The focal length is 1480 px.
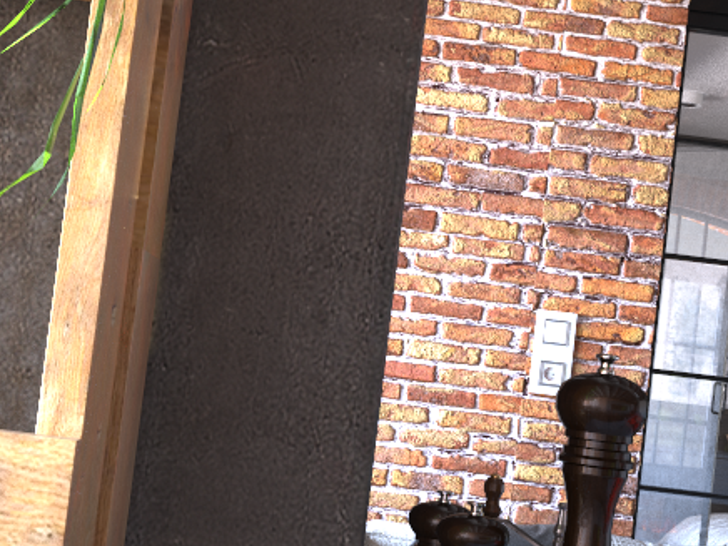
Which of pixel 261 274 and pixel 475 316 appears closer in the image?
pixel 261 274

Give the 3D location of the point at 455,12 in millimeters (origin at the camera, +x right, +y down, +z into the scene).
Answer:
(282, -809, 4609)

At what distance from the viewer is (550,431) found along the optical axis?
4.54 metres

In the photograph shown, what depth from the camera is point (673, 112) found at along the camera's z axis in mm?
4621

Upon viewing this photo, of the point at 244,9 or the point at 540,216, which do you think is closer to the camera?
the point at 244,9

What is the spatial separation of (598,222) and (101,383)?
392 cm

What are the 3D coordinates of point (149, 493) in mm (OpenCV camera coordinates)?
(-134, 137, 920)

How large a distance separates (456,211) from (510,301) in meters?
0.32

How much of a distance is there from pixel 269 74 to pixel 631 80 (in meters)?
3.82

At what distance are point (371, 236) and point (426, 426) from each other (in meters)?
3.64

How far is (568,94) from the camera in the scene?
4.61 metres

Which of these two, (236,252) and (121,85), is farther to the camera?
(236,252)

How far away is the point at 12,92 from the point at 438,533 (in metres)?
0.39

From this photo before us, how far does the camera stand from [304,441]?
36.5 inches

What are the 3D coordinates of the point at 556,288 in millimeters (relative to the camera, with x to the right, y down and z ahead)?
(593, 46, 4570)

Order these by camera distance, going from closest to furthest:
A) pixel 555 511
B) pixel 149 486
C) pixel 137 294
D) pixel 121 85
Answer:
pixel 121 85
pixel 137 294
pixel 149 486
pixel 555 511

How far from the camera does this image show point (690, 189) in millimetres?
4812

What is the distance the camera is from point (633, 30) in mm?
4627

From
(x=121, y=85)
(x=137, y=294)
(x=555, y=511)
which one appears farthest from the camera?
(x=555, y=511)

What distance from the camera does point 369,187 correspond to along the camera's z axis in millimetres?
936

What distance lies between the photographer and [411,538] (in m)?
4.20

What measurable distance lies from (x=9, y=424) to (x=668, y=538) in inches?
160

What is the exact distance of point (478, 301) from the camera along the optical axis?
4.56 m
